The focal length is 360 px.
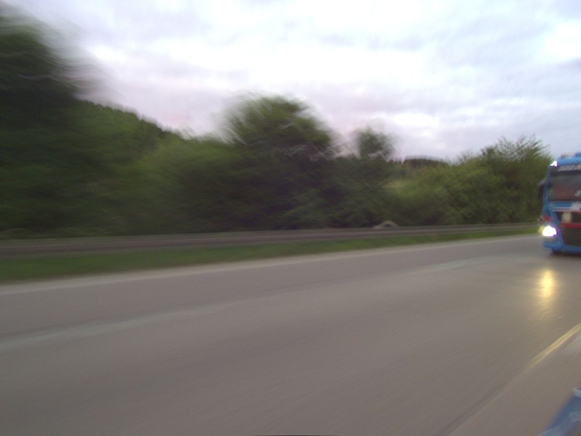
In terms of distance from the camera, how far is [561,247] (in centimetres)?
1294

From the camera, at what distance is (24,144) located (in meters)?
11.5

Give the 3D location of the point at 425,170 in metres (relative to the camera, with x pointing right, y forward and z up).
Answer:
(11.69, 30.89, 3.92)

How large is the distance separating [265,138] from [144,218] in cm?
665

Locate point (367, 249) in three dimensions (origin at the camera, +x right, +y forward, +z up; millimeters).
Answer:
(3129, 14541, -1211)

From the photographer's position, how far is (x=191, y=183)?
15343mm

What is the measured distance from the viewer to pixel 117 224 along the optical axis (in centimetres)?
1330

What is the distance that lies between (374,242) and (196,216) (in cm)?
766

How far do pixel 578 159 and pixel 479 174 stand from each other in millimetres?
18927

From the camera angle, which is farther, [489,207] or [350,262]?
[489,207]

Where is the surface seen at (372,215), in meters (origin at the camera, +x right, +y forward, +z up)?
(5.05, 22.00, 0.14)

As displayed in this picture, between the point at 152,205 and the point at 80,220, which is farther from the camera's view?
the point at 152,205

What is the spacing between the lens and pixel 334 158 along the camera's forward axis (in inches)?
780

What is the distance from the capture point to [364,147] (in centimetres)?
2280

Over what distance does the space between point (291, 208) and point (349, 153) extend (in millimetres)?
6226

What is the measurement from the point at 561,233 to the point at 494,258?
3093 mm

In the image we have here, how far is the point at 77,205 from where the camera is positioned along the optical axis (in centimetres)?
1281

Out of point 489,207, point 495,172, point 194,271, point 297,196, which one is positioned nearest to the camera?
point 194,271

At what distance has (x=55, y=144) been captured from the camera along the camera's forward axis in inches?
460

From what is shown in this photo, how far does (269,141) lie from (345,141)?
22.9 feet

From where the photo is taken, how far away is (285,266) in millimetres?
9840

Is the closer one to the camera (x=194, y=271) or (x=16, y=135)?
(x=194, y=271)

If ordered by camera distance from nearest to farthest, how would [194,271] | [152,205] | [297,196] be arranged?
[194,271] → [152,205] → [297,196]
